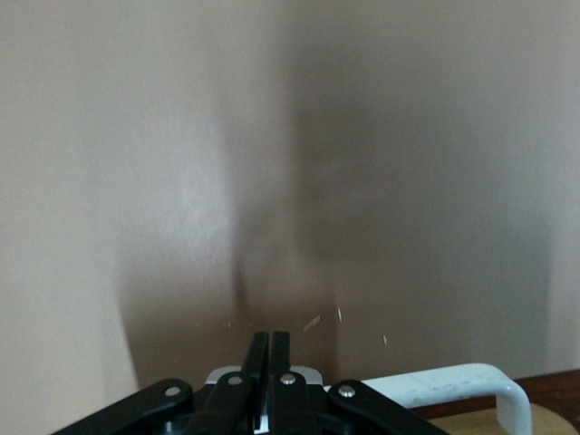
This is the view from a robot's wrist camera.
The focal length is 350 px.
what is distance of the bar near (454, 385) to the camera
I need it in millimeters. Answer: 153 mm
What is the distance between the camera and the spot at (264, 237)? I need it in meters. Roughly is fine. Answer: 0.27 m
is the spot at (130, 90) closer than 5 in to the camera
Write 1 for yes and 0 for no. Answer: 0
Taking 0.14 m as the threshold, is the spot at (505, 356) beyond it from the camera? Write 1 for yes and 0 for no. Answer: 1
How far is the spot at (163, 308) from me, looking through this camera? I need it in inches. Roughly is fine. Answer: 11 in
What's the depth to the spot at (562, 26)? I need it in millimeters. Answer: 260 mm
